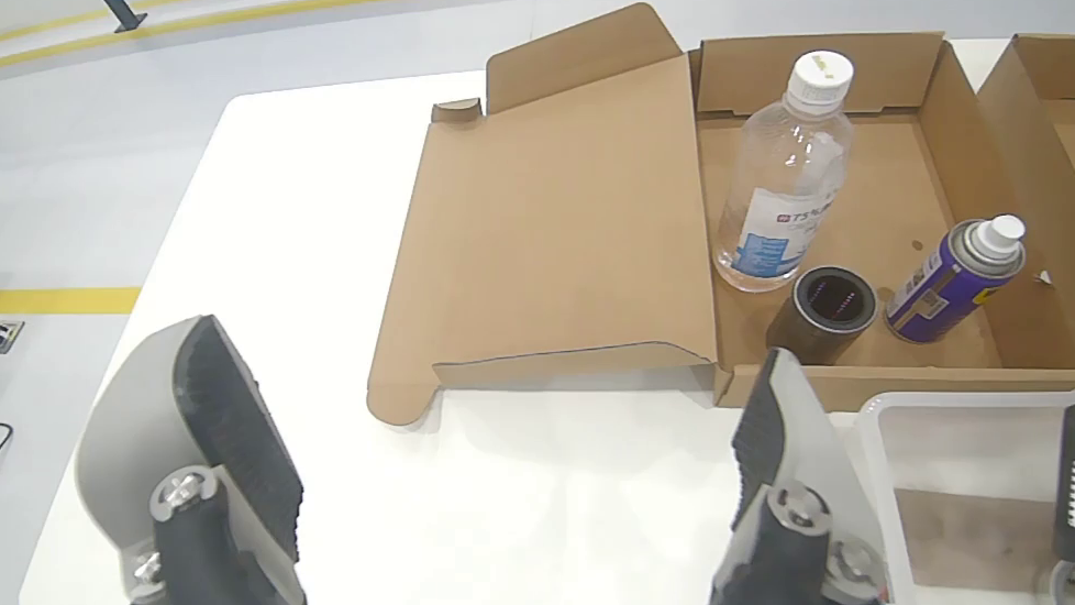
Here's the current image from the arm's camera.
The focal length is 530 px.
A curtain drawn sideways across the camera's view hides the white cap at (822, 76) sooner than the spray can at (984, 253). Was it drawn from the left or right?
A. right
B. left
B. left
After releasing the spray can at (984, 253), which way in the camera image should the wrist move to get to the white cap at (822, 76), left or right?
A. left
B. right
A. left
